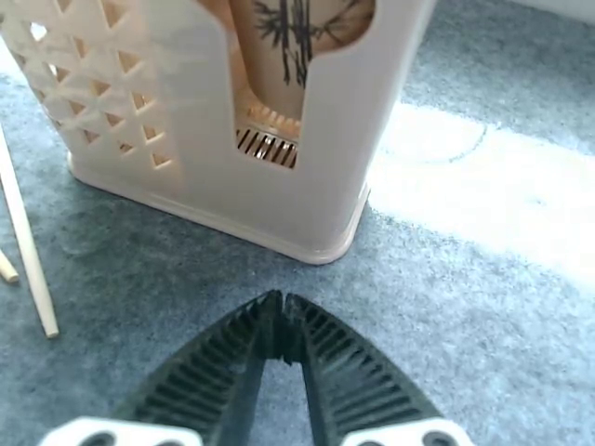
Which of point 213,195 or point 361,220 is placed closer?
point 213,195

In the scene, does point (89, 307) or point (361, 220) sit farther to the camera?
point (361, 220)

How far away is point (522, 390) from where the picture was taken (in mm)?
167

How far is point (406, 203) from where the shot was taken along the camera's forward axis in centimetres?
21.3

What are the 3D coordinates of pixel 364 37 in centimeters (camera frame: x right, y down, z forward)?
(1.3, -4.3, 9.6)

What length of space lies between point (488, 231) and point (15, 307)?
0.210m

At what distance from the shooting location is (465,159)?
0.235m

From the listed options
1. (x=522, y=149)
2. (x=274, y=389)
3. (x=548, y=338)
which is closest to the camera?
(x=274, y=389)

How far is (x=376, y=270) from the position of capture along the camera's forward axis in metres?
0.189

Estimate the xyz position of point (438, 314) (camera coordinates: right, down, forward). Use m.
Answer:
(0.056, 0.039, 0.181)

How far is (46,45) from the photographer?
13.4 cm

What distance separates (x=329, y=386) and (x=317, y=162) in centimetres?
7.3

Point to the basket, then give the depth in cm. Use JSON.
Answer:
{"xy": [307, 186], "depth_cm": 14.8}

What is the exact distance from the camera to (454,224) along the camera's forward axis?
0.209 metres

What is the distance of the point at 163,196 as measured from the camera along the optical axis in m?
0.189

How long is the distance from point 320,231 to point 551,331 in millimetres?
110

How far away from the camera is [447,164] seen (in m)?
0.231

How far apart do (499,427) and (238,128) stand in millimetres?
146
